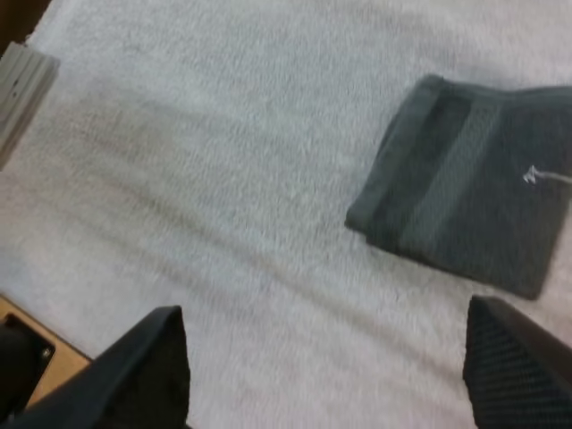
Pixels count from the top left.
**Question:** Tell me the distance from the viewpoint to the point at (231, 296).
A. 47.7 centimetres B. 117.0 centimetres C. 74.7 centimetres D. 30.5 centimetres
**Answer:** A. 47.7 centimetres

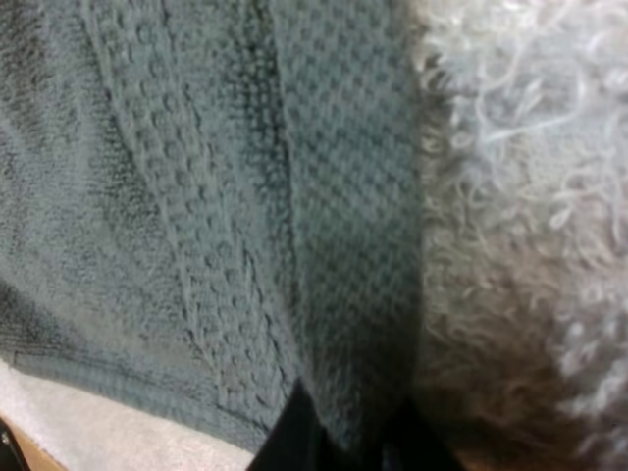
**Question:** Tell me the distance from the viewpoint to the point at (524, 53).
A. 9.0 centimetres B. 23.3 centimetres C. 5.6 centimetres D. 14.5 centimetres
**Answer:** A. 9.0 centimetres

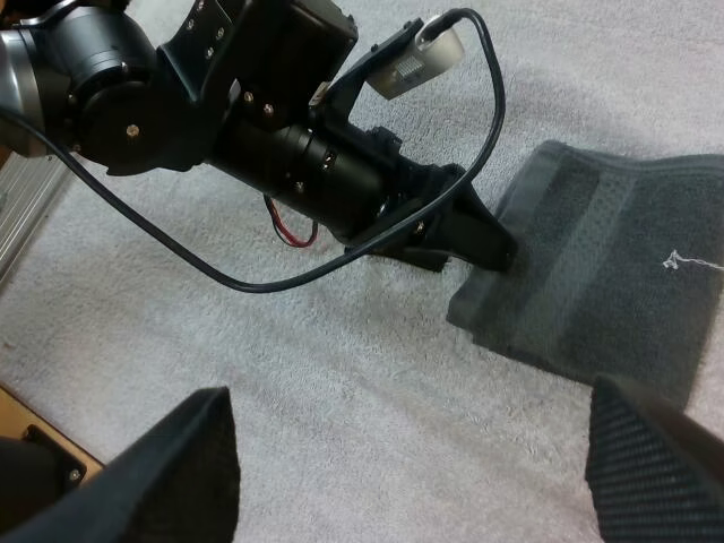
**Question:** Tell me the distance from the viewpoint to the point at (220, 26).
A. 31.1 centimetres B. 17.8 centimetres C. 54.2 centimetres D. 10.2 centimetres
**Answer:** A. 31.1 centimetres

